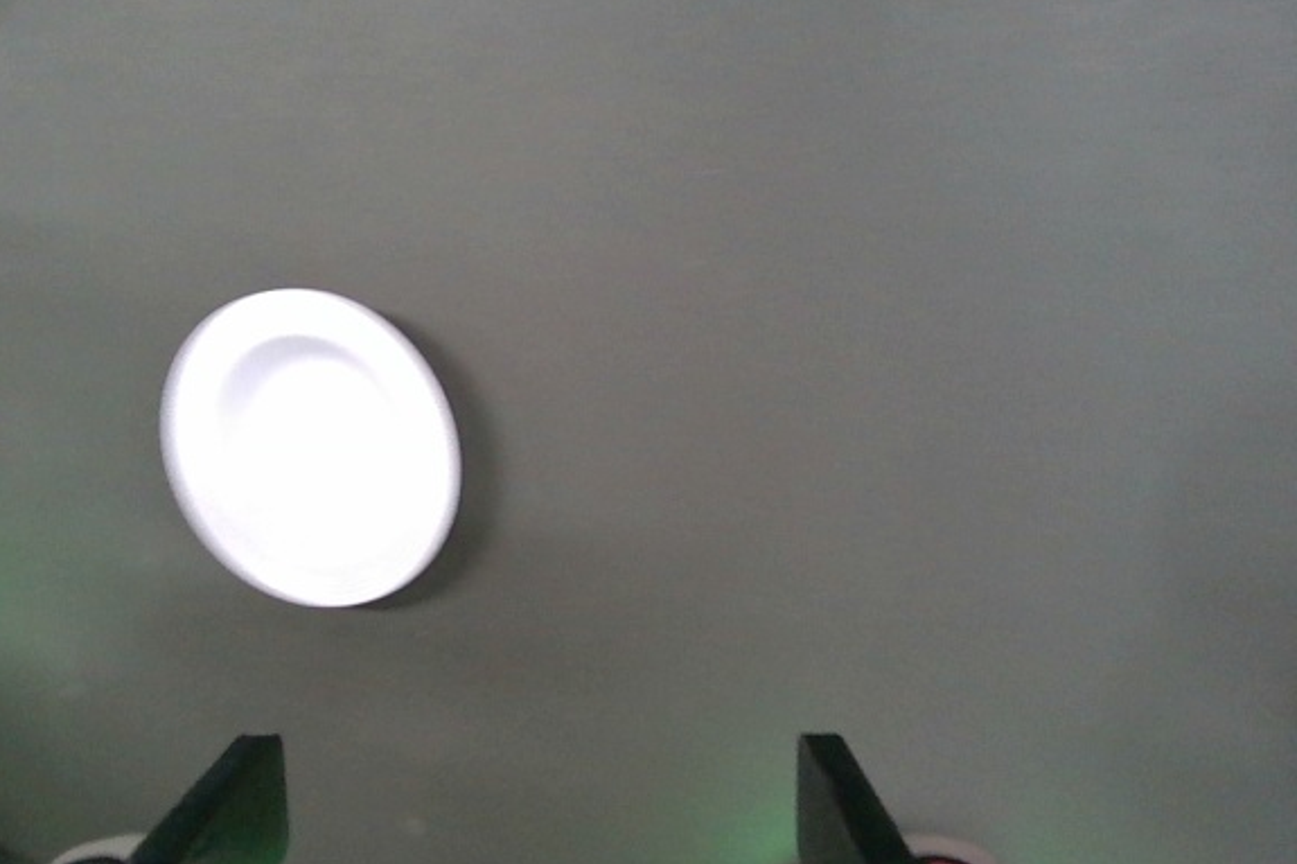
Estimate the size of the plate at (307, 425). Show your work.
Physical span ≈ 21.7 cm
Opposite edges: (310, 292), (310, 603)
Span in pixels = 603 − 292 = 311 px
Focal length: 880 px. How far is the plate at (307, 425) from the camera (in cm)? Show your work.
Depth = focal length × physical span ÷ span in pixels = 880 × 21.7 ÷ 311 = 61.4 cm
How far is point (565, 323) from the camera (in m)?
0.56
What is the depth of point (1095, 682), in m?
0.51
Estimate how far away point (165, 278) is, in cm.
63.2
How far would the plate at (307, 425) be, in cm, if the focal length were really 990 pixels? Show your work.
Depth = focal length × physical span ÷ span in pixels = 990 × 21.7 ÷ 311 = 69.1 cm
